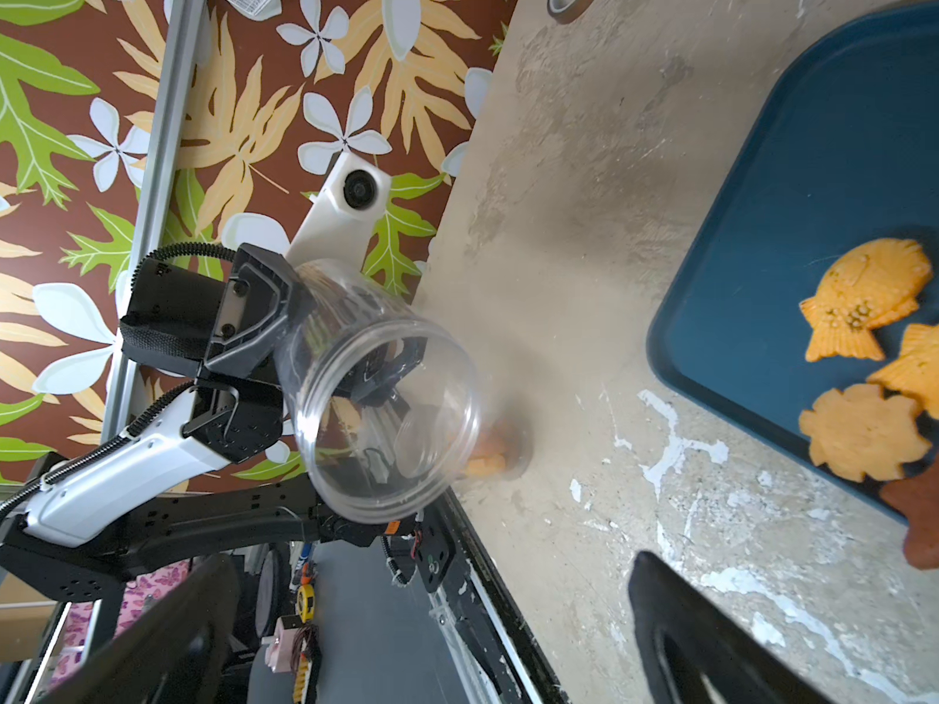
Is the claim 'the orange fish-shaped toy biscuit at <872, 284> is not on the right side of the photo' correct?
No.

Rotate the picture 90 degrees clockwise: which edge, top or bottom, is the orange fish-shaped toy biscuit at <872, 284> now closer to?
Bottom.

